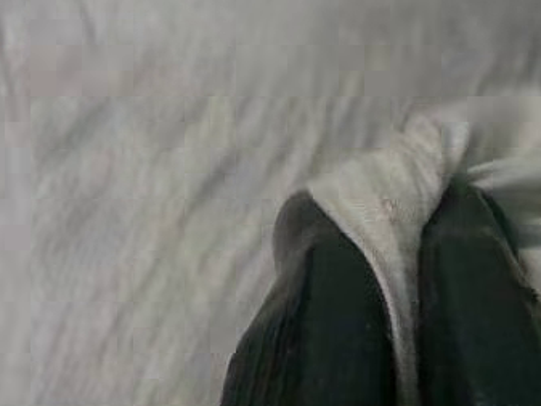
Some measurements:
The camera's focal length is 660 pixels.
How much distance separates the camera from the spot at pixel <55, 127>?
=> 65.5 cm
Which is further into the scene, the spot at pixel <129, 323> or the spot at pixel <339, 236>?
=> the spot at pixel <129, 323>
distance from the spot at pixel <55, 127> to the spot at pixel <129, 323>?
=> 23.8 cm
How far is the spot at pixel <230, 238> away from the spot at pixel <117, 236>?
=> 9.5 cm
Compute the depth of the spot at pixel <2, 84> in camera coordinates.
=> 69.1 cm
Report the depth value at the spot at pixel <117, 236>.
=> 57.2 cm
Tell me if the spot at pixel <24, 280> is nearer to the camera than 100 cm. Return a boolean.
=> true
